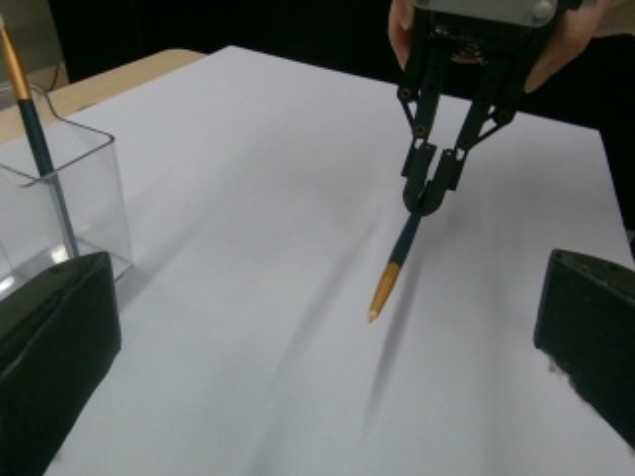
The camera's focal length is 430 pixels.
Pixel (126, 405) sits 190 millimeters from the camera.
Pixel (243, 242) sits 291 millimeters from the camera.
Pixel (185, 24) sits 1374 millimeters from the camera.
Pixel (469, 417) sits 215 millimeters from the camera.
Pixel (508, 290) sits 291 millimeters from the camera.
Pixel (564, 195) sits 402 millimeters from the camera.
